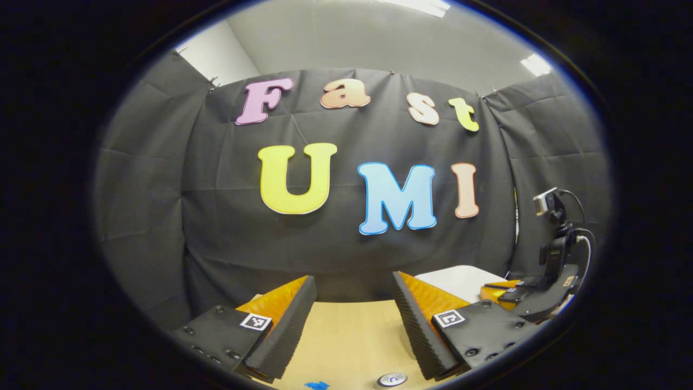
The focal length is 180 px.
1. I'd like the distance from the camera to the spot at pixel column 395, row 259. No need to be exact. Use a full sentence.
The z-distance from the camera to the spot at pixel column 395, row 259 is 73 cm.
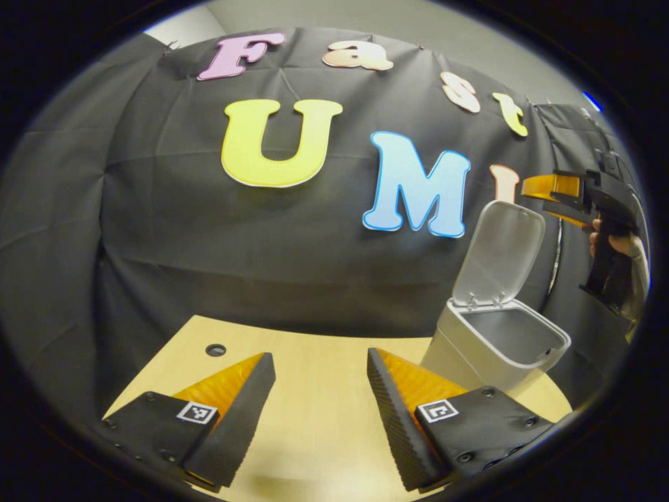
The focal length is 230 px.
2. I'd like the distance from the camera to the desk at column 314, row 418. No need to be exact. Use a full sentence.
The z-distance from the camera to the desk at column 314, row 418 is 32 cm.
